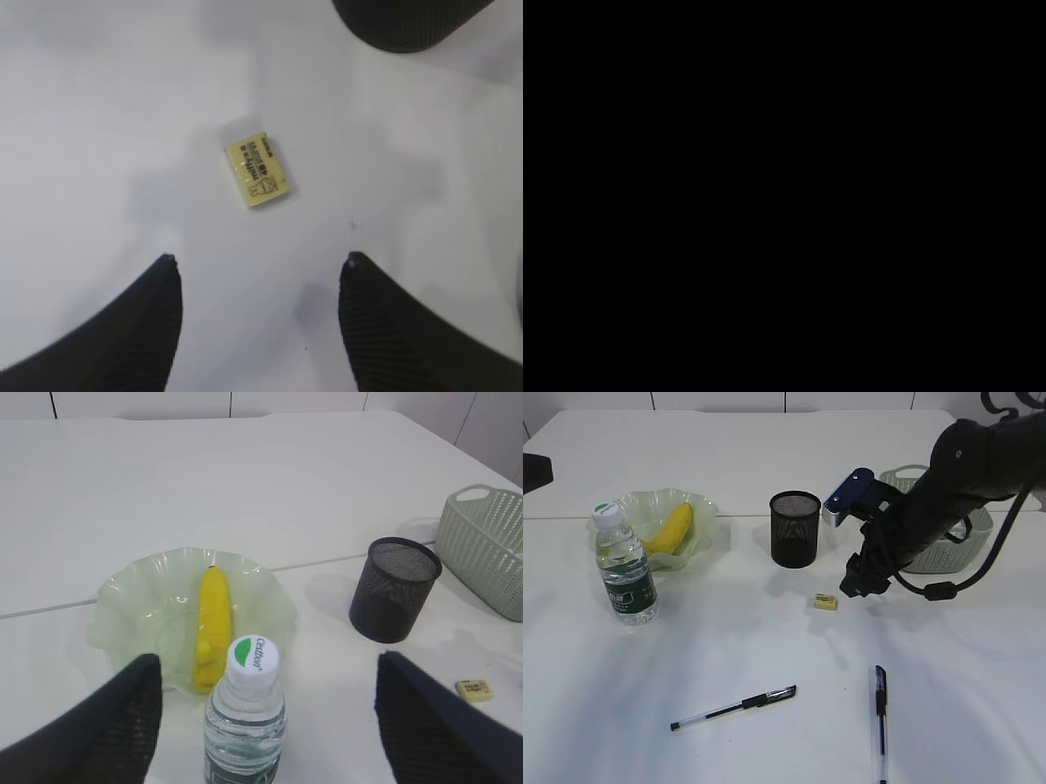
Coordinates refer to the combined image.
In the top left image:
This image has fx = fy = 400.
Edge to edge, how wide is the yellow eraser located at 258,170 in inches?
Roughly 0.9 inches.
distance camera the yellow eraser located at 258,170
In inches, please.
The camera is 7.7 inches from the yellow eraser located at 258,170.
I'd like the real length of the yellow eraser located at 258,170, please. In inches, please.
1.3 inches.
